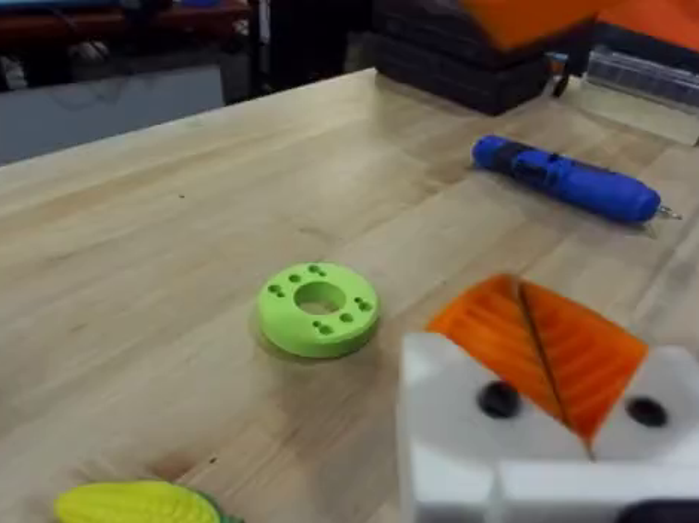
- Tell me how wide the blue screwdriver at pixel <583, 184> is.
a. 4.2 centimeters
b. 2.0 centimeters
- a.
